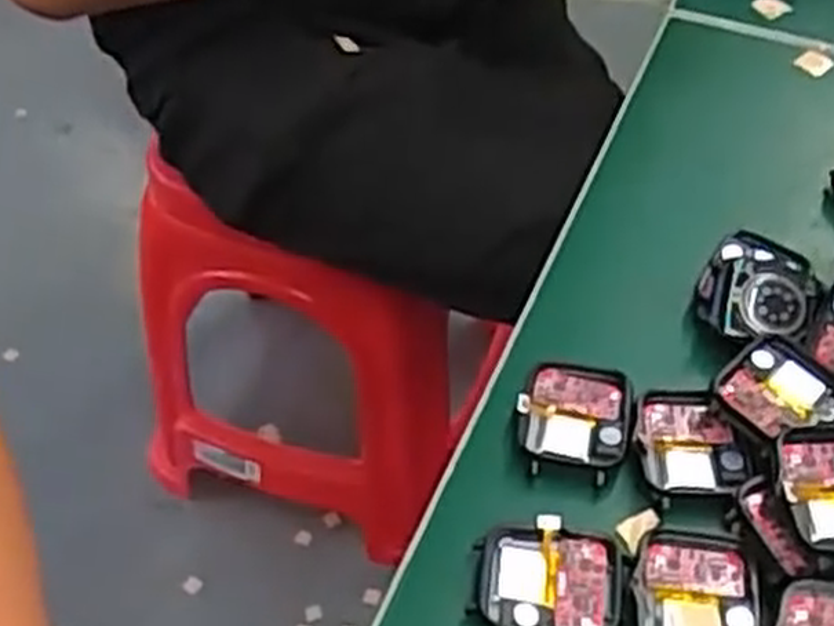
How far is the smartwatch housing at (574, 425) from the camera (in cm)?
38.2
